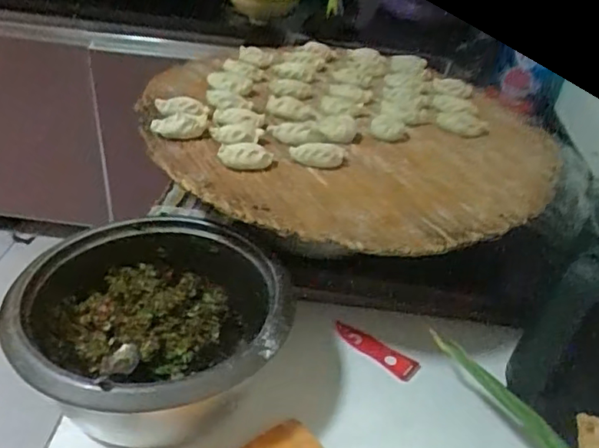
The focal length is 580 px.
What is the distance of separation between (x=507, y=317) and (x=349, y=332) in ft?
0.64

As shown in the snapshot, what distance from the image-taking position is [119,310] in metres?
0.61

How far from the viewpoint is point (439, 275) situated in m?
0.68

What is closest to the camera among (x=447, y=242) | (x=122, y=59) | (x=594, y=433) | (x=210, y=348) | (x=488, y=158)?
(x=594, y=433)

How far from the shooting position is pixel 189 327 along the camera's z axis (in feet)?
1.99

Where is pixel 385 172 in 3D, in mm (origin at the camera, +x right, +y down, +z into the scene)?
(93, -55, 626)

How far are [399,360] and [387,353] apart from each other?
0.73 inches

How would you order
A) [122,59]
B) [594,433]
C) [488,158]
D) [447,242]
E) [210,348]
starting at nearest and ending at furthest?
1. [594,433]
2. [447,242]
3. [210,348]
4. [488,158]
5. [122,59]

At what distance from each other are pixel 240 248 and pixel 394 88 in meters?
0.33

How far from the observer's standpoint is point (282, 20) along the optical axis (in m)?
1.29

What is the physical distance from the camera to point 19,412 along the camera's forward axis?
1.39 m

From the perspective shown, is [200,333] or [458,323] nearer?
[200,333]

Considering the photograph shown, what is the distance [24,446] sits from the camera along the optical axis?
138.1 centimetres

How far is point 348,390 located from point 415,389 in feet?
0.24

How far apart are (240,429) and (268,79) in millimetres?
448

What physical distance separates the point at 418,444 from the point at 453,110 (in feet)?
1.33

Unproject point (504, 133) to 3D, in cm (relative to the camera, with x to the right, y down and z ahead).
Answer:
(25.5, -11.2, 72.4)

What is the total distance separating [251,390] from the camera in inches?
21.44

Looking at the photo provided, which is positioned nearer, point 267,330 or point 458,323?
point 267,330

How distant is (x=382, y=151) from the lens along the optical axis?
655 mm

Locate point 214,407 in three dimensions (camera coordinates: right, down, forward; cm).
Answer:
(-7.7, 16.7, 53.0)

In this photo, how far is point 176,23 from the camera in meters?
1.25

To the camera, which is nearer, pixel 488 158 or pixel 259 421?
pixel 259 421
